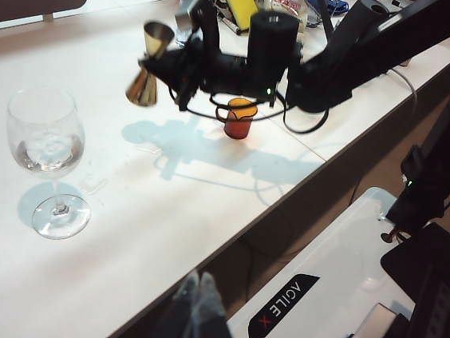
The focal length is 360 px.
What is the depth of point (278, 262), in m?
1.361
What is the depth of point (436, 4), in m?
0.385
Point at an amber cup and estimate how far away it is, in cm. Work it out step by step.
Location: (238, 121)
Edge pixels: (224, 125), (256, 108)
Size in the image = √((256 - 224)² + (125 - 108)²) = 36 px
Actual size ≈ 7.0 cm
Depth = focal length × actual size / size in the image = 360 × 7.0 / 36 = 70.0 cm
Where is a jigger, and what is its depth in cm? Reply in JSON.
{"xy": [142, 90], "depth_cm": 54.6}
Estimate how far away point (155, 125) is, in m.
0.687
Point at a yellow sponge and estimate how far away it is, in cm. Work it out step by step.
Location: (241, 2)
Edge pixels: (232, 13), (254, 3)
Size in the image = √((254 - 232)² + (13 - 3)²) = 24 px
Actual size ≈ 7.2 cm
Depth = focal length × actual size / size in the image = 360 × 7.2 / 24 = 108.0 cm
